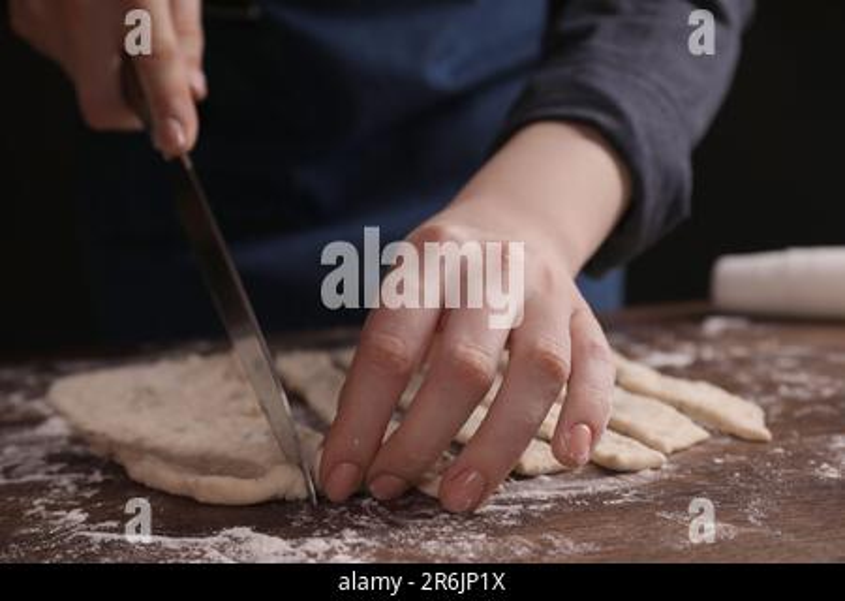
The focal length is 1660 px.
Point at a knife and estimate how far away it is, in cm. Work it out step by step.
Location: (228, 293)
Endpoints: (126, 61), (314, 504)
Apparent size = √((314 - 126)² + (504 - 61)²) = 481 px
Physical size ≈ 22.0 cm
Distance = focal length × physical size / apparent size = 1660 × 22.0 / 481 = 75.9 cm
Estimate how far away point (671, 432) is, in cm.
75.2
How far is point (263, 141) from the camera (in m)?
1.031
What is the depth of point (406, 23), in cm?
99.5
